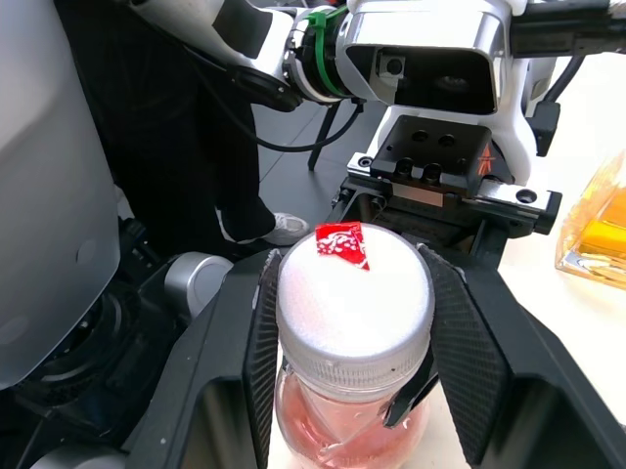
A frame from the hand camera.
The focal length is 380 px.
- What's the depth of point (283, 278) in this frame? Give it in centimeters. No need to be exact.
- 9 cm.
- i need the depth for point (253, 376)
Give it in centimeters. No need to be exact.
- 6 cm.
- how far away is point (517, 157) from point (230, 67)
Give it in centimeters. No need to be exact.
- 24 cm.
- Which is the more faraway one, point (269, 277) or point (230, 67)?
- Point (230, 67).
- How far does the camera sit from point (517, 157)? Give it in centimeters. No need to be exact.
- 15 cm.
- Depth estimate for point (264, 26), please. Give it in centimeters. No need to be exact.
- 29 cm.
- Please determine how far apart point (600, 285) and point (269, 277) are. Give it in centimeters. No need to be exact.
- 32 cm.
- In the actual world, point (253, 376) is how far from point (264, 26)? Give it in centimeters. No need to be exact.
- 29 cm.
